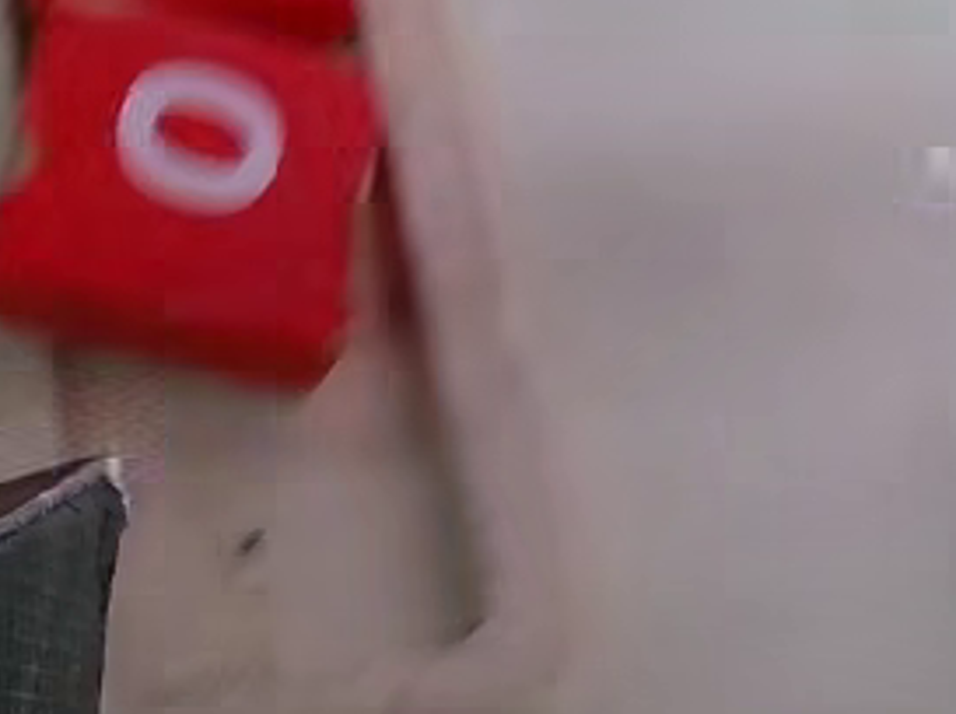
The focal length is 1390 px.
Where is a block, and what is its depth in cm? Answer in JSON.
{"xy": [201, 155], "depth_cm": 11.4}
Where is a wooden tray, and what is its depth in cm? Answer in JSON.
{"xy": [341, 551], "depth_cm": 11.3}
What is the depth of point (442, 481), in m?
0.12
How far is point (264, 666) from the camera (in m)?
0.11
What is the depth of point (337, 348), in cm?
11.4
